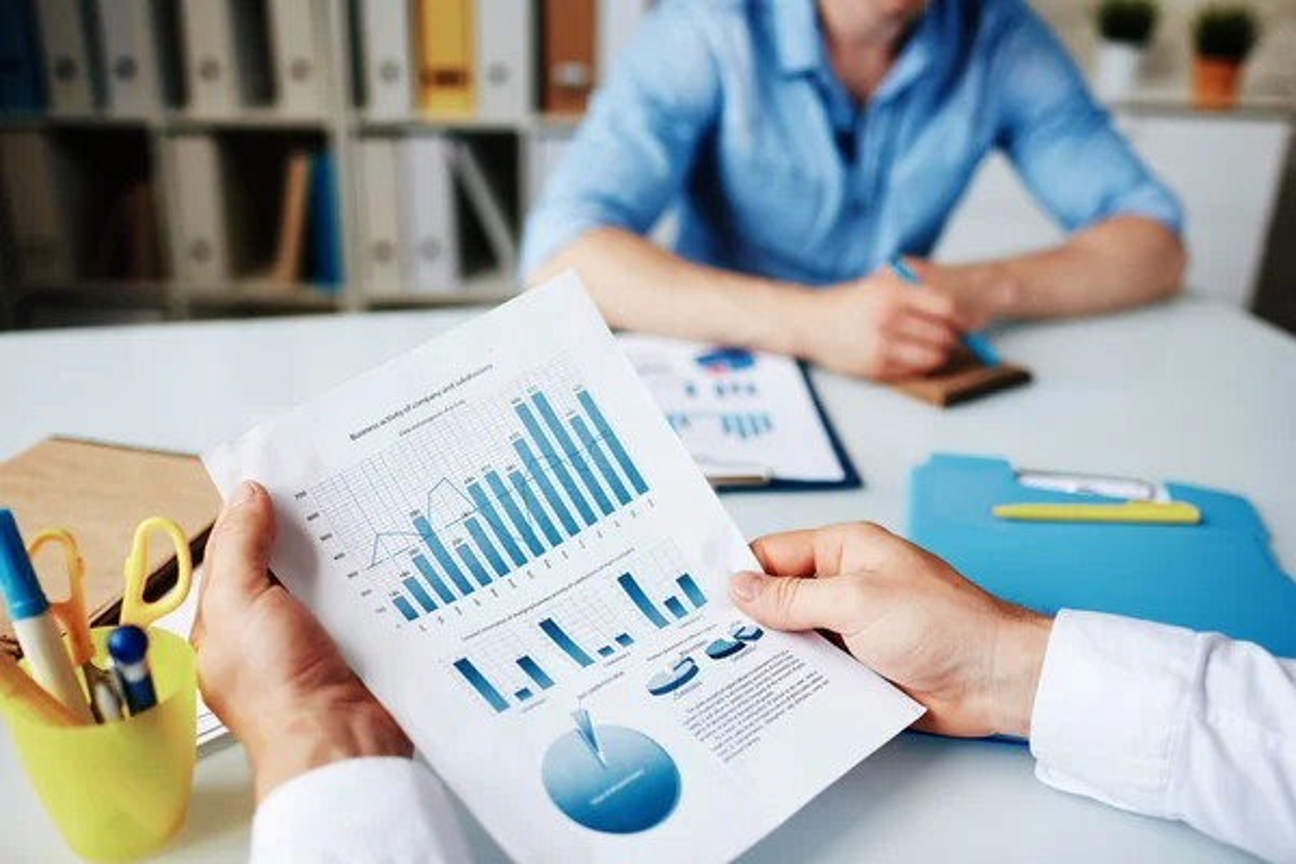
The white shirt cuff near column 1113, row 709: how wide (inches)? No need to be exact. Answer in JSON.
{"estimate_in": 4}
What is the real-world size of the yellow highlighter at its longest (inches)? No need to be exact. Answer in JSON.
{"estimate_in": 5}
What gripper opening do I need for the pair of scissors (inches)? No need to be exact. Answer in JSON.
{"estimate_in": 3}
